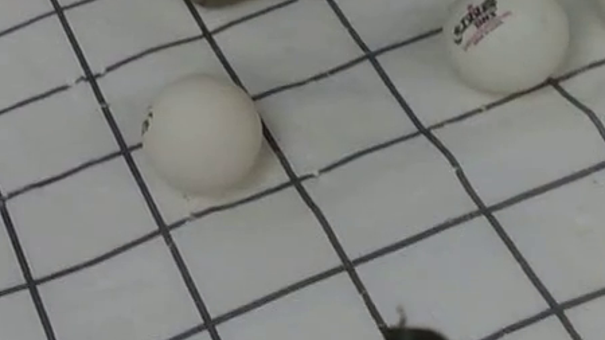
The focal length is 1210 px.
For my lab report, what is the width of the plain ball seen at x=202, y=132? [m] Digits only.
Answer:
0.039
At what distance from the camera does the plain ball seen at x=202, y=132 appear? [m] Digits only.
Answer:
0.390
